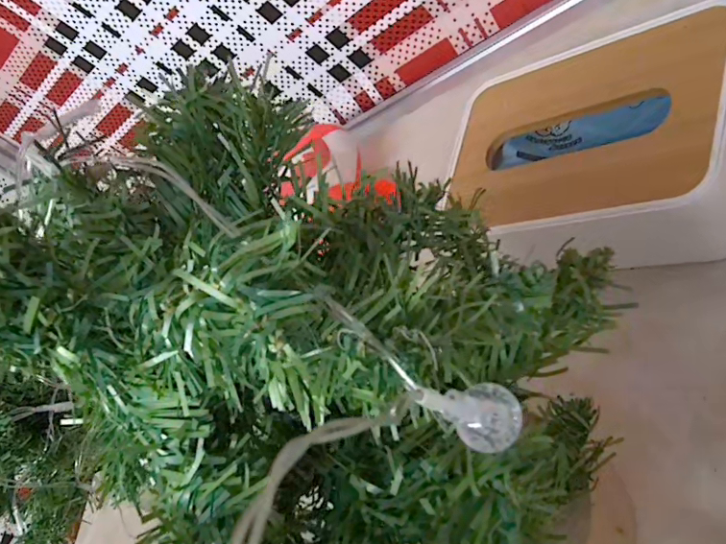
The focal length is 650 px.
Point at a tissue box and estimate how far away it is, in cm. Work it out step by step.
Position in the image: (624, 137)
Edge pixels: (581, 47), (661, 264)
Apparent span = sqrt((661 - 581)**2 + (264 - 47)**2) = 231 px
Real span ~ 14.2 cm
Distance = focal length * real span / apparent span = 650 * 14.2 / 231 = 40.0 cm
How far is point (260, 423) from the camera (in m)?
0.204
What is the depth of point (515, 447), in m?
0.178
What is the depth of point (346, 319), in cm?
17.2
